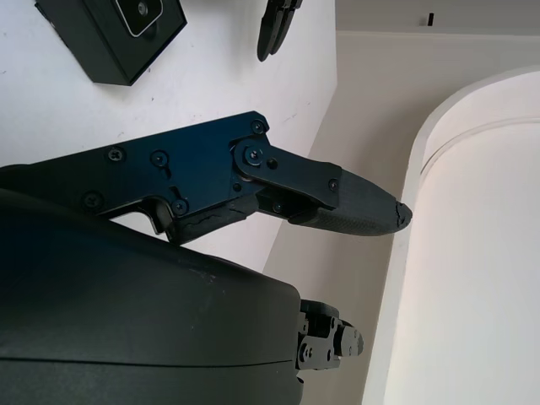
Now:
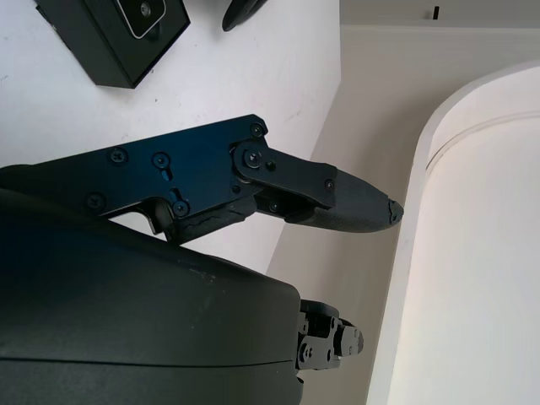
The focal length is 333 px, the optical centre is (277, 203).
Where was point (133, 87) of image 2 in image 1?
[130, 84]
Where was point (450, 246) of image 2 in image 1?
[445, 249]
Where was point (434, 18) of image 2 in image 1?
[429, 24]
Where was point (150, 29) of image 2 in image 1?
[147, 27]
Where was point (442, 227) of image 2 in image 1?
[437, 230]
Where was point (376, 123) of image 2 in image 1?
[372, 127]
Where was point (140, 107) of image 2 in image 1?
[137, 105]
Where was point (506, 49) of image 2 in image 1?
[500, 55]
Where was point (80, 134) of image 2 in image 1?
[77, 131]
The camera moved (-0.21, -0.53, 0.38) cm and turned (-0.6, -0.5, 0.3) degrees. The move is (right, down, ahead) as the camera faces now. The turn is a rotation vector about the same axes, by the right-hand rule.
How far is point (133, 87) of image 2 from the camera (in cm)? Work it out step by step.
Same point in image 1: (130, 84)
Lens distortion: small
Corrected for the turn = (130, 84) rotated by (0.6, 0.5, -0.3) degrees = (132, 81)
Shift in y = 81 - 87 = -6 px, too small to triangulate
Estimated depth ~ 23.6 cm
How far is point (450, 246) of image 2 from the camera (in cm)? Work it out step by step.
Same point in image 1: (445, 249)
Lens distortion: small
Corrected for the turn = (445, 249) rotated by (0.6, 0.5, -0.3) degrees = (449, 245)
Shift in x = 449 - 450 = -1 px, too small to triangulate
Estimated depth ~ 100.0 cm
